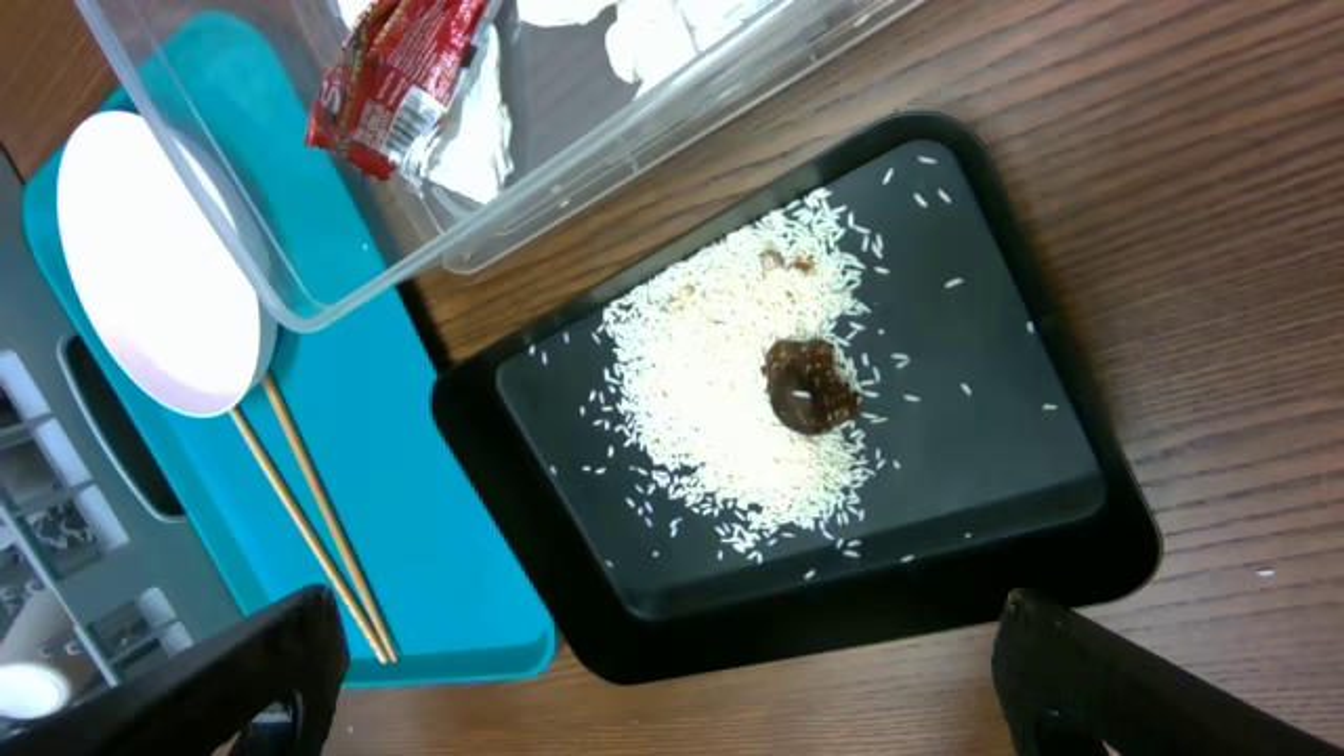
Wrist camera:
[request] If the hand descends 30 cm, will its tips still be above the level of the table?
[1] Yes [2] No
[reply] 2
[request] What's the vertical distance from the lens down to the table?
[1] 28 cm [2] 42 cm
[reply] 1
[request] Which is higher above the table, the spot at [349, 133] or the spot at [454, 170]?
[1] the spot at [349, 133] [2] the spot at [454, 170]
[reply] 1
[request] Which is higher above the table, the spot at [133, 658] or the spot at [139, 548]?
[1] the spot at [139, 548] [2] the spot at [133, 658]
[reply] 2
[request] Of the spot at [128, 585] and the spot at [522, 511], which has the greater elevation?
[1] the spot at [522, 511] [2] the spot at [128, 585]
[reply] 2
